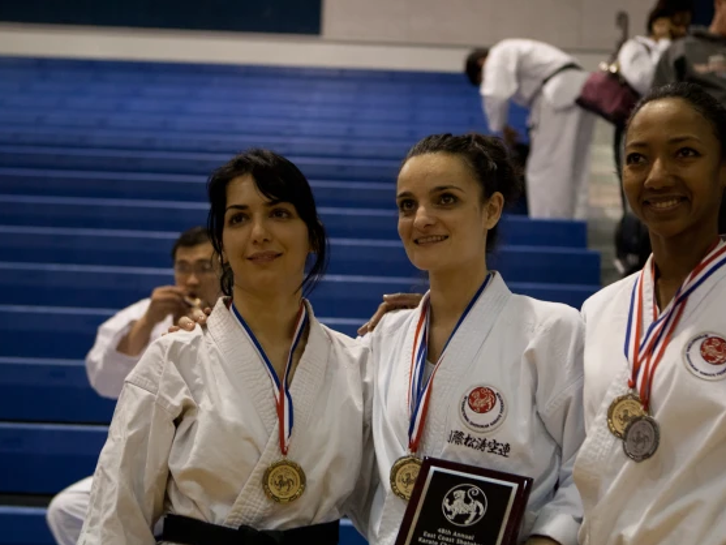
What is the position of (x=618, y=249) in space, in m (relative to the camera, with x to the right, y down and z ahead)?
(1.20, -0.11, 4.96)

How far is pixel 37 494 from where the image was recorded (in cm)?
373

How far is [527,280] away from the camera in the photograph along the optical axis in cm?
500

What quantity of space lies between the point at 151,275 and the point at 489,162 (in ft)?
9.88

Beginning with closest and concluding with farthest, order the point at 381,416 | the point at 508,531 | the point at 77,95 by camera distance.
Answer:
the point at 508,531 → the point at 381,416 → the point at 77,95

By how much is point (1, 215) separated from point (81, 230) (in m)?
0.57

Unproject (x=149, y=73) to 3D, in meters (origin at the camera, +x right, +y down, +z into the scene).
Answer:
(-1.95, -1.82, 9.86)

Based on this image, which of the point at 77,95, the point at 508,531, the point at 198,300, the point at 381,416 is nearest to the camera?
the point at 508,531

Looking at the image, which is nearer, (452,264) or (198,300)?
(452,264)

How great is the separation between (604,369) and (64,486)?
2.42 meters

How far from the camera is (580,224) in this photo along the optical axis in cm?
549

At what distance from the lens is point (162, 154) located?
276 inches

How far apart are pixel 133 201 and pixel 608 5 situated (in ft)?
19.1

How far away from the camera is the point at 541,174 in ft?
19.7

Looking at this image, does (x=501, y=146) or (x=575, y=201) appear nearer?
(x=501, y=146)

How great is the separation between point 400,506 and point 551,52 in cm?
469

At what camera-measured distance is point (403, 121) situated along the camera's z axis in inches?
337

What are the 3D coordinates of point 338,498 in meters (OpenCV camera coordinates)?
(-0.05, 0.42, 1.97)

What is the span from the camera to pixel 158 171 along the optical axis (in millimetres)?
6774

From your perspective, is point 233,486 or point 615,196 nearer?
point 233,486

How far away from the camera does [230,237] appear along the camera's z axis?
6.74 ft

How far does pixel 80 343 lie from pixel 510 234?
86.9 inches

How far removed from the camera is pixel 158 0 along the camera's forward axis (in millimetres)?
10298
